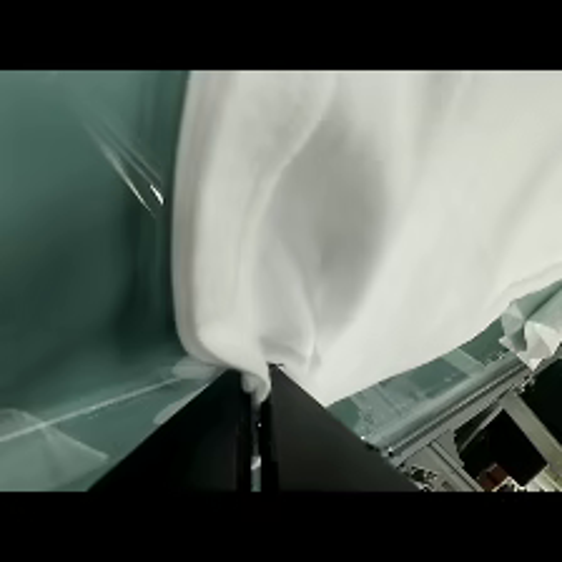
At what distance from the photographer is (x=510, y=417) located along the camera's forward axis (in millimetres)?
654

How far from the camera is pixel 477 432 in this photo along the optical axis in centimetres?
67.1

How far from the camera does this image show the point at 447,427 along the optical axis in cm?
49.0

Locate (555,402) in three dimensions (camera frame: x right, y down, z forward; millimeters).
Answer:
(306, 117, 627)

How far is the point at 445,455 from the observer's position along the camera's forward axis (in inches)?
18.98

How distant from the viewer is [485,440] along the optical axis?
2.281ft

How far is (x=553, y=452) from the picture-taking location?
1.977 feet

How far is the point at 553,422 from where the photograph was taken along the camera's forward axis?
0.614 metres

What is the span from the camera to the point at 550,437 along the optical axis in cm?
60.1

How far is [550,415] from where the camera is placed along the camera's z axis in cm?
61.8
